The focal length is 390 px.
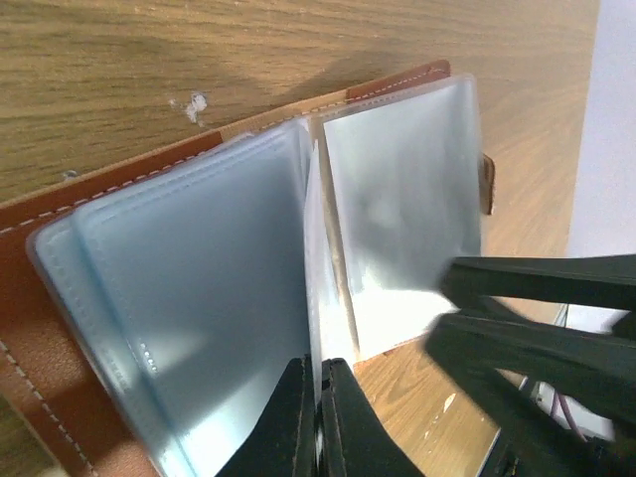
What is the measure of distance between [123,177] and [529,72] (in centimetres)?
29.3

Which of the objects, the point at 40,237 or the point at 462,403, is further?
the point at 462,403

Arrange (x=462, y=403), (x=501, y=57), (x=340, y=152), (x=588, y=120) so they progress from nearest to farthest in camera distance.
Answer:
(x=340, y=152) < (x=501, y=57) < (x=462, y=403) < (x=588, y=120)

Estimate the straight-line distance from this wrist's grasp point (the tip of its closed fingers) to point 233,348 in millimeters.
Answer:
25

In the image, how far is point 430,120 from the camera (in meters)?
0.132

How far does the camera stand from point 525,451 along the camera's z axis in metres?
0.100

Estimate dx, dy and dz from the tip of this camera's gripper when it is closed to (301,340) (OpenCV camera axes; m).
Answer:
(-0.005, -0.004, 0.026)

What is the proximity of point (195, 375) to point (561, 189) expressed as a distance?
0.468 metres

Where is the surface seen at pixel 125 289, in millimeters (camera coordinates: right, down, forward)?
(-40, 10, 81)

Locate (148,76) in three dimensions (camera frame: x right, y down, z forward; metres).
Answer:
(-0.034, -0.034, 0.079)

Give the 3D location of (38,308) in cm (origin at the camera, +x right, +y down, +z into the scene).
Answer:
(-5.1, 1.2, 7.1)

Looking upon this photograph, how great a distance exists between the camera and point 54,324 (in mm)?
73

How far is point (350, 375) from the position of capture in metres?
0.080

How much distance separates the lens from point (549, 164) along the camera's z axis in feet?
1.210

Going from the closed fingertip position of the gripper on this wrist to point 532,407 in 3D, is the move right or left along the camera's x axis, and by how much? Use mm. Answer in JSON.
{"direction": "right", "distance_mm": 56}

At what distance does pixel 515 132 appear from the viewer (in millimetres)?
271

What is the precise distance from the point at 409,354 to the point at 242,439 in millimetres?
111

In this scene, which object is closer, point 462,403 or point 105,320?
point 105,320

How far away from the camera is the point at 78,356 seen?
0.078 m

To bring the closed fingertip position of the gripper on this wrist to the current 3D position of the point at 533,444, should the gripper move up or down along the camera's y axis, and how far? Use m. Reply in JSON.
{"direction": "down", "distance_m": 0.018}

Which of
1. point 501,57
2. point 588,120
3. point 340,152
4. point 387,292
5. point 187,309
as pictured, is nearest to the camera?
point 187,309

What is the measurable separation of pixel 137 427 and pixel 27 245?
0.048 m

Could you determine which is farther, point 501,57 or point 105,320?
point 501,57

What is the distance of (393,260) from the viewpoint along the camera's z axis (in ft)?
0.459

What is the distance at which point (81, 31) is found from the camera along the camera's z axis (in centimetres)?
6.9
